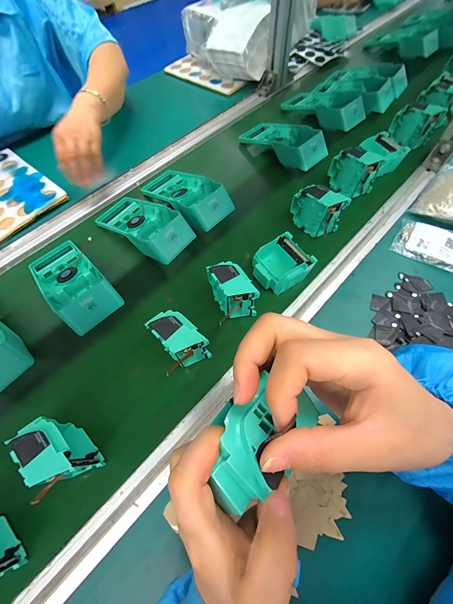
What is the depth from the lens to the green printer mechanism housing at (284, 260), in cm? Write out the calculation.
Edge pixels: (298, 246), (260, 285)
Physical size parallel to the image plane ≈ 8.8 cm
Apparent size = sqrt((298 - 260)^2 + (285 - 246)^2) = 54 px
Focal length ≈ 260 px
Distance from the camera = focal length * physical size / apparent size = 260 * 8.8 / 54 = 42.4 cm
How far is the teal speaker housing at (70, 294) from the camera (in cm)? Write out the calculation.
Edge pixels: (45, 254), (102, 322)
Physical size parallel to the image plane ≈ 13.9 cm
Apparent size = sqrt((102 - 45)^2 + (322 - 254)^2) = 89 px
Distance from the camera = focal length * physical size / apparent size = 260 * 13.9 / 89 = 40.6 cm
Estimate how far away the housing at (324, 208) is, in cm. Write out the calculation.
Edge pixels: (292, 198), (338, 221)
Physical size parallel to the image plane ≈ 8.8 cm
Apparent size = sqrt((338 - 292)^2 + (221 - 198)^2) = 51 px
Distance from the camera = focal length * physical size / apparent size = 260 * 8.8 / 51 = 44.9 cm
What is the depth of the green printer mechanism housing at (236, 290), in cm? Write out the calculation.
Edge pixels: (230, 261), (230, 318)
Physical size parallel to the image plane ≈ 8.3 cm
Apparent size = 318 - 261 = 57 px
Distance from the camera = focal length * physical size / apparent size = 260 * 8.3 / 57 = 37.9 cm
